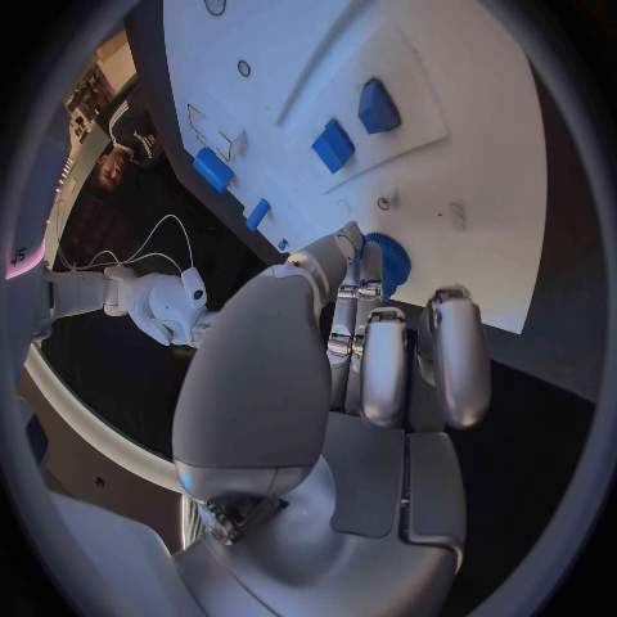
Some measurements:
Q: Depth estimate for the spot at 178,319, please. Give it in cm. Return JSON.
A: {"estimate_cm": 25.3}
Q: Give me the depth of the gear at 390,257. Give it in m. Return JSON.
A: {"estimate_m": 0.148}
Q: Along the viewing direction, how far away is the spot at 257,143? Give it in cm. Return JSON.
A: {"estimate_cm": 14.0}
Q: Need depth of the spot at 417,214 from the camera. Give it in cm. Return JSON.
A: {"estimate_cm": 10.6}
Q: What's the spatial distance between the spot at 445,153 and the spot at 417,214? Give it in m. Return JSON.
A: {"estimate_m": 0.046}
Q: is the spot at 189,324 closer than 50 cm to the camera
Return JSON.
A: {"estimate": true}
